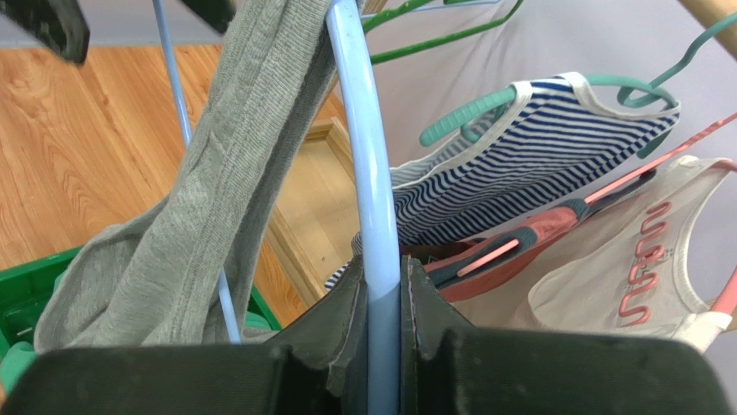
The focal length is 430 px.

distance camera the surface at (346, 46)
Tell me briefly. 116 mm from the camera.
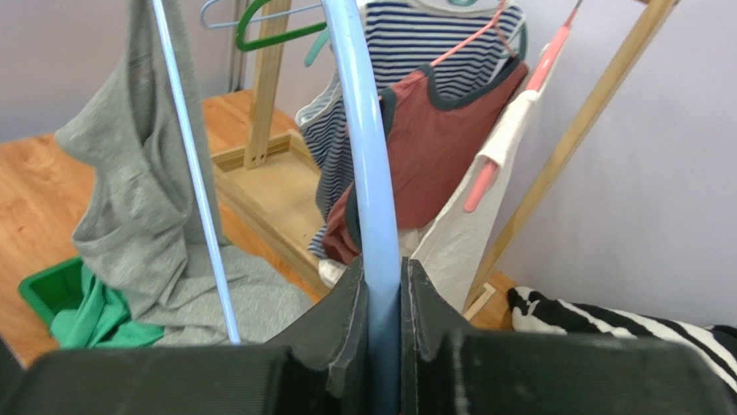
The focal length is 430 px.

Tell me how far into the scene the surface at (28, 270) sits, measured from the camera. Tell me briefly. 614 mm or so.
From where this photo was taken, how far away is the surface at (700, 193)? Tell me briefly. Looks like 622 mm.
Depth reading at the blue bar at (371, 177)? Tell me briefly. It's about 115 mm away.
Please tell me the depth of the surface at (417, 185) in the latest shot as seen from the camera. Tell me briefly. About 614 mm.
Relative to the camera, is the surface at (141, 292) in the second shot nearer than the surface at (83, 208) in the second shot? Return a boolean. true
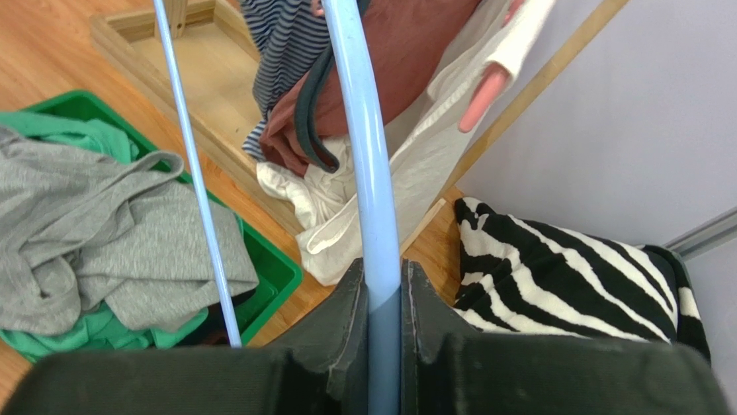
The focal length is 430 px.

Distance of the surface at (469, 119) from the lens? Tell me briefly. Close to 306 mm.
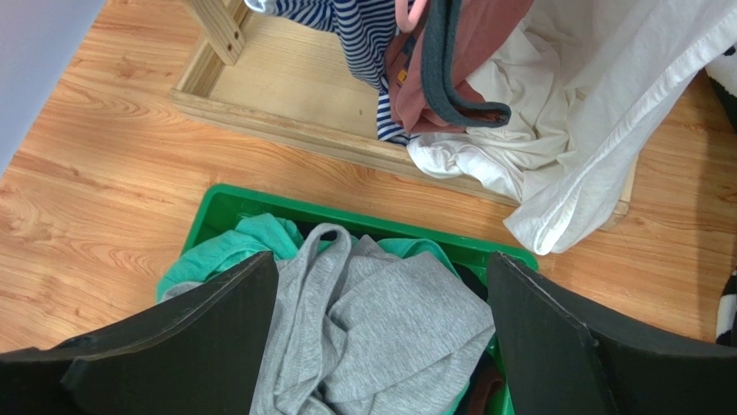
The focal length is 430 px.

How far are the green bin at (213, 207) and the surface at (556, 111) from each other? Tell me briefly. Just about 392 mm.
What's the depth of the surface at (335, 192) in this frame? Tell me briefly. It's 538 mm away.
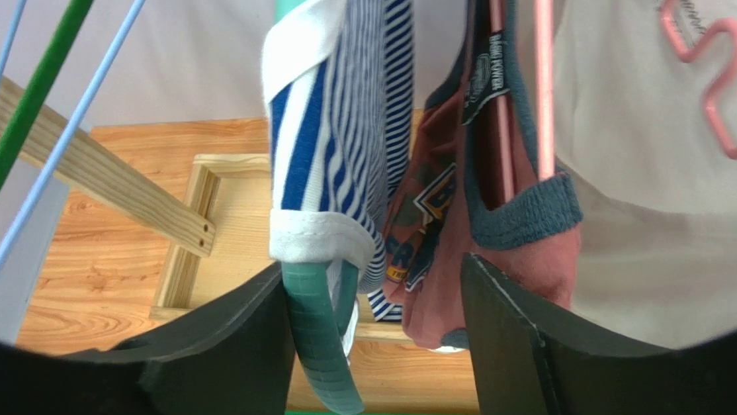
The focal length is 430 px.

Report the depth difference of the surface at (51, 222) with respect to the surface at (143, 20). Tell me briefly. Around 171 mm deeper.
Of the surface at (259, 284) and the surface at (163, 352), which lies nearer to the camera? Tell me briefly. The surface at (163, 352) is nearer the lens.
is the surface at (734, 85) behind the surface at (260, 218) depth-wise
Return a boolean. false
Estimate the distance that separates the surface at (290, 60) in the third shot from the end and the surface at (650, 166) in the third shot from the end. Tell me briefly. It comes to 563 mm.
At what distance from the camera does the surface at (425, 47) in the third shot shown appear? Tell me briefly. Estimated at 522 mm.
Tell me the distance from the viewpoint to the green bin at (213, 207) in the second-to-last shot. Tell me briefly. The green bin at (213, 207) in the second-to-last shot sits about 493 mm away.
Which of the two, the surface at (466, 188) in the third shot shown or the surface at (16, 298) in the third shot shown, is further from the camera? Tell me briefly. The surface at (466, 188) in the third shot shown, I'd say.
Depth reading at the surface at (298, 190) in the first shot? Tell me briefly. Roughly 749 mm.
